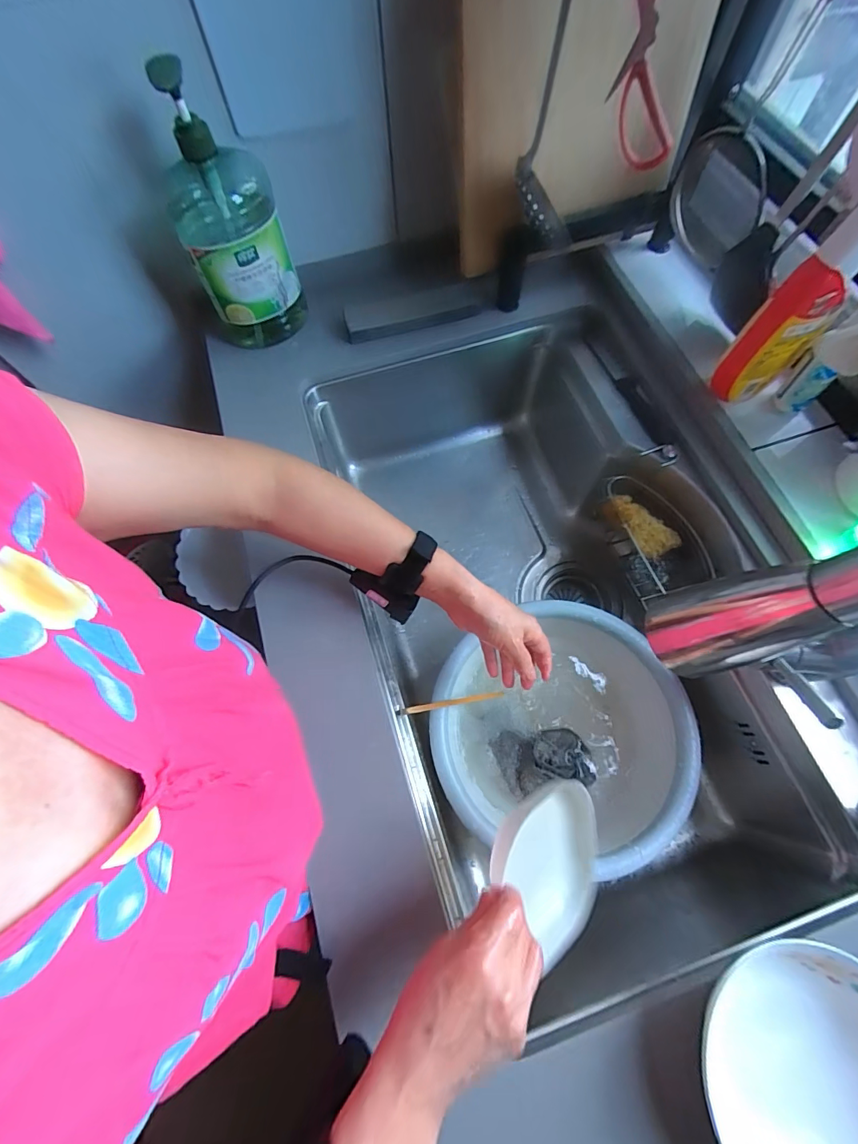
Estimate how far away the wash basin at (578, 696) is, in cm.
58.7
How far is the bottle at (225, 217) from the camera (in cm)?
55.5
